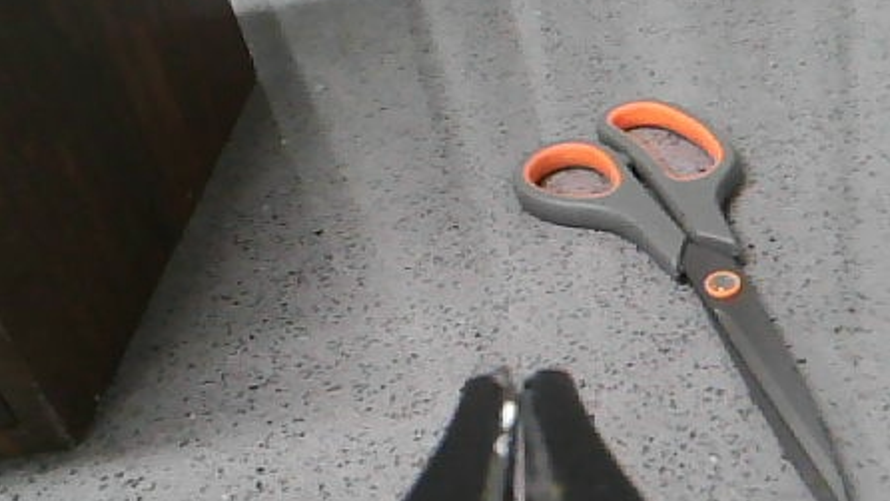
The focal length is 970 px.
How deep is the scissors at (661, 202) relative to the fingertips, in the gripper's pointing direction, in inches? 8.6
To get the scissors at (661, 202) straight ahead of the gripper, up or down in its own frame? down
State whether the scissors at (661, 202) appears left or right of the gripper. right
